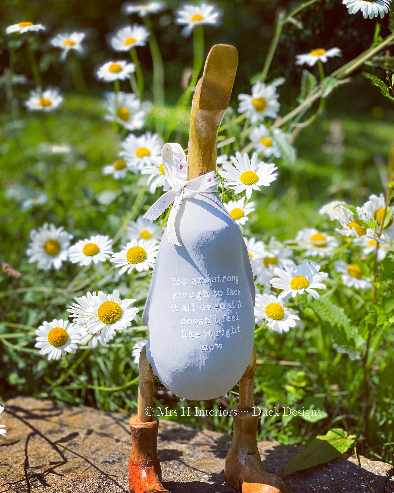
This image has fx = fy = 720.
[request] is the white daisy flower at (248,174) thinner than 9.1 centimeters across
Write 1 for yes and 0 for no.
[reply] 1
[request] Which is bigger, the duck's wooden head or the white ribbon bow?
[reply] the duck's wooden head
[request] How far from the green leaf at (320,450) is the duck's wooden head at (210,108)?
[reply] 29.9 centimeters
